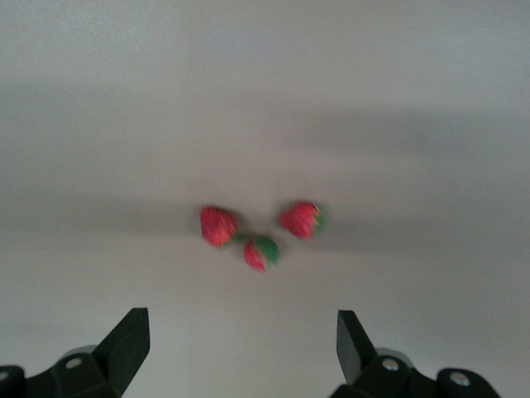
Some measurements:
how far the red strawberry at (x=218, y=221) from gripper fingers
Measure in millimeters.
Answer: The separation between the fingertips and the red strawberry at (x=218, y=221) measures 123mm.
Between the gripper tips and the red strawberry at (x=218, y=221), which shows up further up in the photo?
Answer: In the photo, the red strawberry at (x=218, y=221) appears further up.
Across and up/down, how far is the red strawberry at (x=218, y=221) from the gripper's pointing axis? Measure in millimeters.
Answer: To center the red strawberry at (x=218, y=221) on the tool axis, the gripper moves 30mm left and 28mm up.
